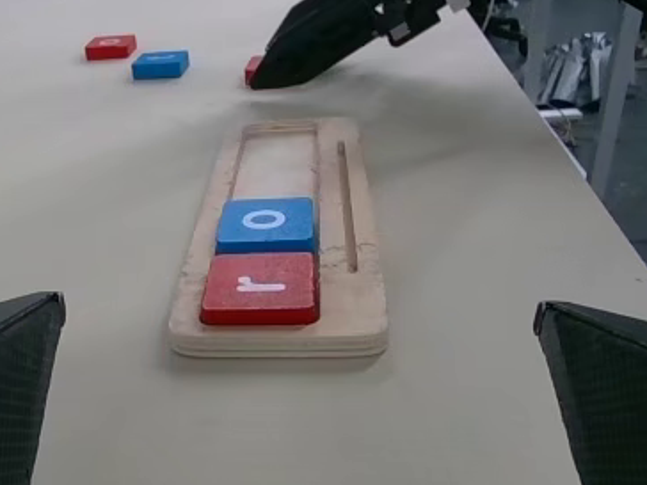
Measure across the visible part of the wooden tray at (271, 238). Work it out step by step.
Physical span ≈ 6.0 cm
Edge pixels: (192, 238), (375, 238)
Apparent span = 375 - 192 = 183 px
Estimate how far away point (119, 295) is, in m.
0.222
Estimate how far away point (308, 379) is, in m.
0.182
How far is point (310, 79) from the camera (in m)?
0.375
